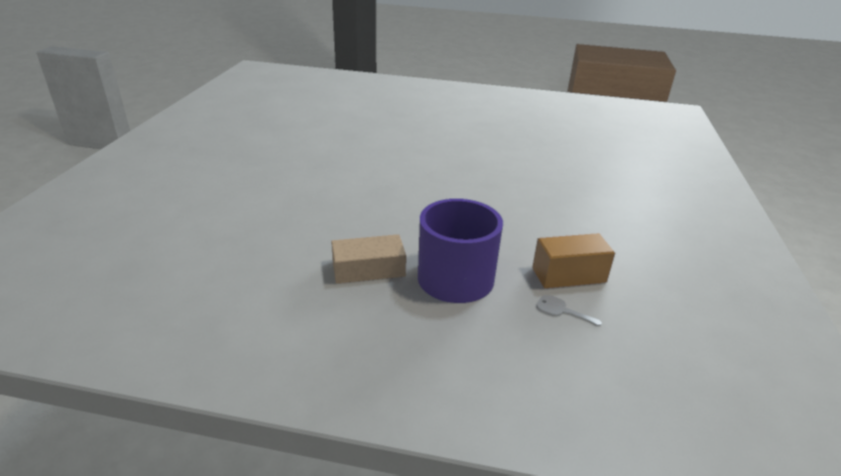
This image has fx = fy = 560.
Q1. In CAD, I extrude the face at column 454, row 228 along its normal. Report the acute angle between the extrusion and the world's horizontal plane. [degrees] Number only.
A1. 0

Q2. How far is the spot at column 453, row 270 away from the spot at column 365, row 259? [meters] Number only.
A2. 0.086

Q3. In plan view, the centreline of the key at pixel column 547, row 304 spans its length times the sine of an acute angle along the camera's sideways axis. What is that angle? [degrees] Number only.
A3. 61

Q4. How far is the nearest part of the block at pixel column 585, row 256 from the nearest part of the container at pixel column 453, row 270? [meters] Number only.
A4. 0.042

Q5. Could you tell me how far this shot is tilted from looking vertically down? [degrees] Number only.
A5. 56

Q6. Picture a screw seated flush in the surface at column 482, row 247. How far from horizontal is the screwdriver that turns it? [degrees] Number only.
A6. 0

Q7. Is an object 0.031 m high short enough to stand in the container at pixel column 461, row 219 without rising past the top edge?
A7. yes

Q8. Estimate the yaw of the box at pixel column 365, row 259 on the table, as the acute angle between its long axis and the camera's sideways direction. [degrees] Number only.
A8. 12

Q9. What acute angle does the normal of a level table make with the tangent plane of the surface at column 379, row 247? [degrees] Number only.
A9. 90

